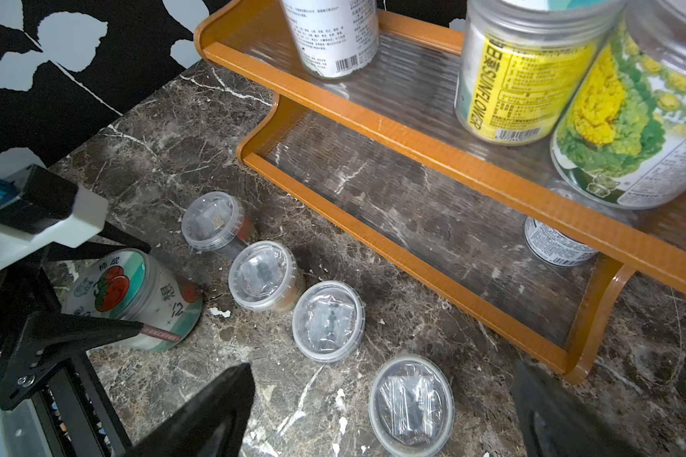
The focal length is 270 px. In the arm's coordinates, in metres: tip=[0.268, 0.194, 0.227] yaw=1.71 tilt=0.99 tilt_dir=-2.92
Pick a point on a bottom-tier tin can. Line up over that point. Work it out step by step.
Bottom-tier tin can: pixel (557, 242)
Where the gripper would land: (403, 385)
Gap right in the image ≈ 0.155 m
Gap up in the image ≈ 0.116 m
Image right, in the arm's axes = (cos(yaw), sin(yaw)) = (cos(1.71), sin(1.71)) = (-0.139, 0.990)
Image up, in the arm's axes = (-sin(yaw), cos(yaw)) = (-0.990, -0.139)
Move = gap right · image right + gap up · image up = 0.155 · (-0.139, 0.990) + 0.116 · (-0.990, -0.139) = (-0.136, 0.137) m
New position = tip + move = (0.268, 0.194) + (-0.136, 0.137) = (0.132, 0.331) m
Distance to move = √((-0.136)² + 0.137²) = 0.193 m
Lined up before the move (within 0.02 m)? 0.193 ≥ 0.02, so no
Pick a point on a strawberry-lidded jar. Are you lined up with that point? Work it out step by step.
Strawberry-lidded jar: pixel (134, 300)
Where the gripper would land: (403, 385)
Gap right in the image ≈ -0.258 m
Gap up in the image ≈ 0.064 m
Image right, in the arm's axes = (cos(yaw), sin(yaw)) = (cos(1.71), sin(1.71)) = (-0.139, 0.990)
Image up, in the arm's axes = (-sin(yaw), cos(yaw)) = (-0.990, -0.139)
Move = gap right · image right + gap up · image up = -0.258 · (-0.139, 0.990) + 0.064 · (-0.990, -0.139) = (-0.027, -0.264) m
New position = tip + move = (0.268, 0.194) + (-0.027, -0.264) = (0.241, -0.070) m
Distance to move = √((-0.027)² + (-0.264)²) = 0.265 m
Lined up (within 0.02 m)? 0.265 ≥ 0.02, so no
